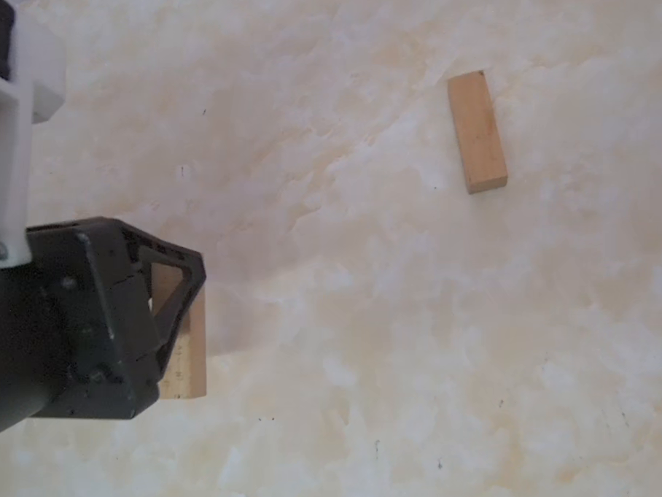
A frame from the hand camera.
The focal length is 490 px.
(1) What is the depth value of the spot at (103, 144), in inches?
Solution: roughly 16.5 inches
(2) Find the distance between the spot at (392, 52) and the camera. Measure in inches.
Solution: roughly 15.0 inches
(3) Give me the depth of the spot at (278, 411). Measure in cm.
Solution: roughly 30.5 centimetres
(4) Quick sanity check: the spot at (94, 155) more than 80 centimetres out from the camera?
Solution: no
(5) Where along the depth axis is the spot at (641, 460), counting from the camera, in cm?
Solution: roughly 24.4 centimetres
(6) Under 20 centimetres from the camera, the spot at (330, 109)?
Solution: no
